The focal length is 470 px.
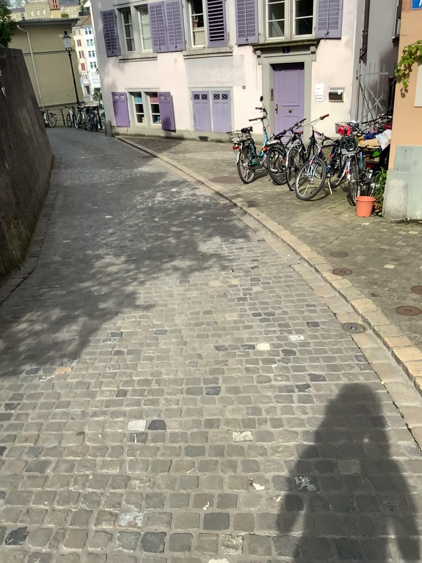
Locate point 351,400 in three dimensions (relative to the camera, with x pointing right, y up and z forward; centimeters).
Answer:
(79, -69, 262)

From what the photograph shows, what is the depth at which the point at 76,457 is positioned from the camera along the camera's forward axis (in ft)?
7.31

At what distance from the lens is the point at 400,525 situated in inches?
71.9

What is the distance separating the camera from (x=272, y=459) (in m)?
2.19

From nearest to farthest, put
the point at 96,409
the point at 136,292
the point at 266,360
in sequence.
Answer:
the point at 96,409 → the point at 266,360 → the point at 136,292

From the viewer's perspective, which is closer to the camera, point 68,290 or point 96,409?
point 96,409

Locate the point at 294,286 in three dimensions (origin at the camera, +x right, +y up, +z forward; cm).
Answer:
(75, -9, 421)

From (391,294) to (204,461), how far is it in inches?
91.2

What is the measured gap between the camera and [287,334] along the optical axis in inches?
134

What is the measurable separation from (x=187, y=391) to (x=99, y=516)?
37.5 inches

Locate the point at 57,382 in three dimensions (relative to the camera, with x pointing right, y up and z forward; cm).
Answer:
(-93, -65, 287)

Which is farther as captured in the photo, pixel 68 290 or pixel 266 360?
pixel 68 290

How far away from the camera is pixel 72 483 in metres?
2.06

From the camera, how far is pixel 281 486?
2.03 meters

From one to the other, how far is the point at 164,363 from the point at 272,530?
1.42 m

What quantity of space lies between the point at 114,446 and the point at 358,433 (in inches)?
47.6

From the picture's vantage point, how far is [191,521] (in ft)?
6.12

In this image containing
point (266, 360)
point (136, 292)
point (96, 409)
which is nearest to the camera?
point (96, 409)

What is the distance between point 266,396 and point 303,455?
1.70 ft

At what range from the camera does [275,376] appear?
2.88 metres

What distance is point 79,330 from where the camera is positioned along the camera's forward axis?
3.56m

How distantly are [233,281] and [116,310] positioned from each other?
112 cm
